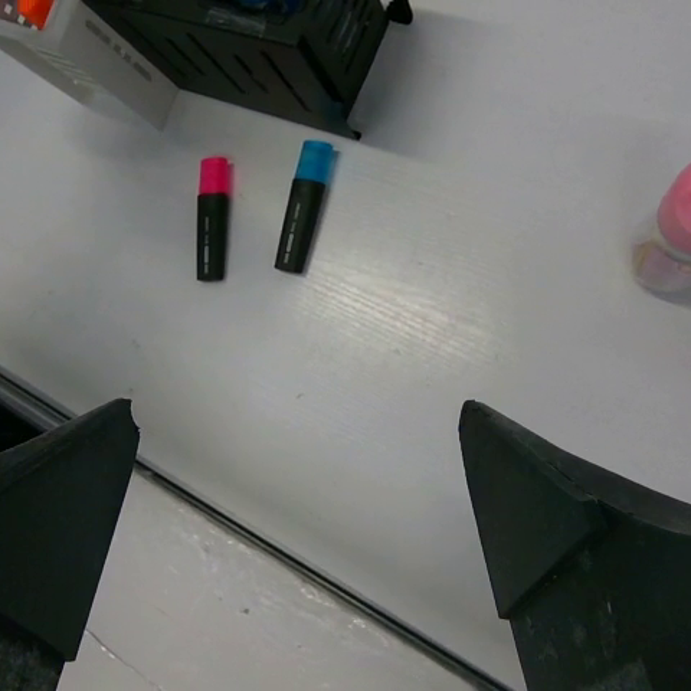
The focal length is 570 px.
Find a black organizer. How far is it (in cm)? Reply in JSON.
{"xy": [297, 68], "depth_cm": 36.0}
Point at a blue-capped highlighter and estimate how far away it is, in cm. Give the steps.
Location: (315, 161)
Endpoints: (287, 272), (321, 141)
Apparent size = sqrt((321 - 287)^2 + (272 - 141)^2) = 135 px
True size ≈ 10.6 cm
Depth = focal length * true size / apparent size = 570 * 10.6 / 135 = 44.8 cm
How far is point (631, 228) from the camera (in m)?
0.368
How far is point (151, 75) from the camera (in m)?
0.480
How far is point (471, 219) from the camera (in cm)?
40.6
